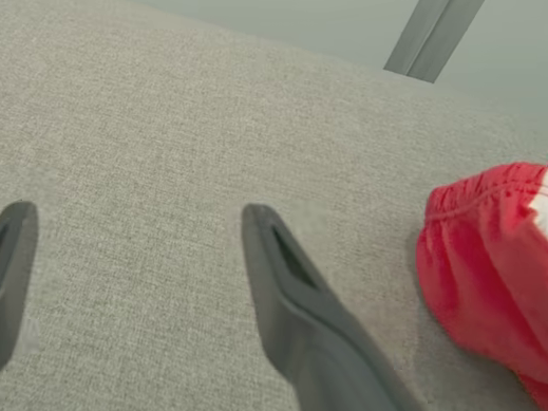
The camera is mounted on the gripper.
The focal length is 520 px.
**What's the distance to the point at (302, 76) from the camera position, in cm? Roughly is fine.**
~40 centimetres

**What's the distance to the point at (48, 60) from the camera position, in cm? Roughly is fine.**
~31 centimetres

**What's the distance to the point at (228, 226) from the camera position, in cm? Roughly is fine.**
~25 centimetres

